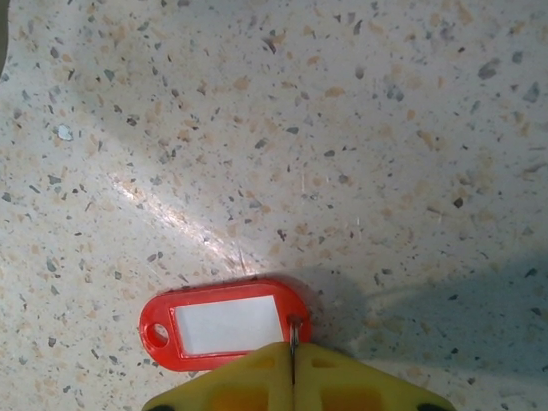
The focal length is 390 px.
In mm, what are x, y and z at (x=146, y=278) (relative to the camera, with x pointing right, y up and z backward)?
(-34, -20, -106)

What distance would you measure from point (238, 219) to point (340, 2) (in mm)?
53

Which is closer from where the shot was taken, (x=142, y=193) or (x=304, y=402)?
(x=304, y=402)

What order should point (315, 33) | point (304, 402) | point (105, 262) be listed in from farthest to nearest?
point (105, 262)
point (315, 33)
point (304, 402)

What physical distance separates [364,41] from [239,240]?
5.4cm

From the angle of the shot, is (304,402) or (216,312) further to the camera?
(216,312)

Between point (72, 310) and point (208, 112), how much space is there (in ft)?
0.234

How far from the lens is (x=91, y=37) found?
0.099 meters

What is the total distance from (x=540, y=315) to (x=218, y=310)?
76 mm

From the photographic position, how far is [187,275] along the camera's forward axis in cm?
10.3

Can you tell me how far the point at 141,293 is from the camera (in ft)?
0.353

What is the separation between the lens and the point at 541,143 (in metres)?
0.077

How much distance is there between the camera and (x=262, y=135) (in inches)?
3.62

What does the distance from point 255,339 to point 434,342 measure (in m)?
0.044

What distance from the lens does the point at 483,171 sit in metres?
0.081

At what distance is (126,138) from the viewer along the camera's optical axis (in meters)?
0.101

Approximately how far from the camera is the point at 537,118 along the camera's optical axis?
7.7 cm

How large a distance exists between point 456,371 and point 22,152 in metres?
0.126

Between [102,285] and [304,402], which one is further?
[102,285]

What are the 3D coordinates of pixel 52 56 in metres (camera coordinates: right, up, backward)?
(-0.056, 0.038, -0.102)

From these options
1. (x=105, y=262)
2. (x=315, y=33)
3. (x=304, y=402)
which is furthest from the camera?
(x=105, y=262)

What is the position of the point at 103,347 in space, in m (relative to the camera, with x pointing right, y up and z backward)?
(-0.050, -0.042, -0.114)

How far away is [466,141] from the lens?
0.081 m
